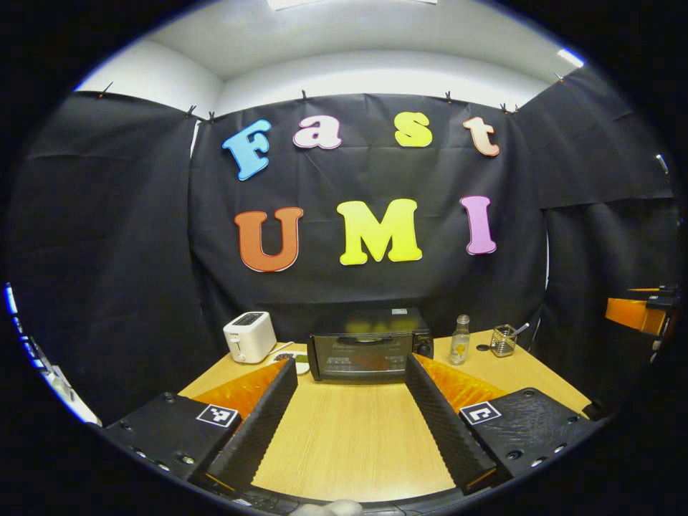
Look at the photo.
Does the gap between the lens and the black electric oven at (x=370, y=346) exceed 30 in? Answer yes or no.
no
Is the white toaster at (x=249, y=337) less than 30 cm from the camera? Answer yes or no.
no
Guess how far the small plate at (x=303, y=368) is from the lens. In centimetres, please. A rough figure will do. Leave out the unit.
62
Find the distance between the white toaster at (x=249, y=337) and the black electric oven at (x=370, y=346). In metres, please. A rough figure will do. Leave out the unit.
0.38
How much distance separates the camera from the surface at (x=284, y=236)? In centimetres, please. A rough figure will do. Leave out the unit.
91
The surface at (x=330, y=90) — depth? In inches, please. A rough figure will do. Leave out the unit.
35
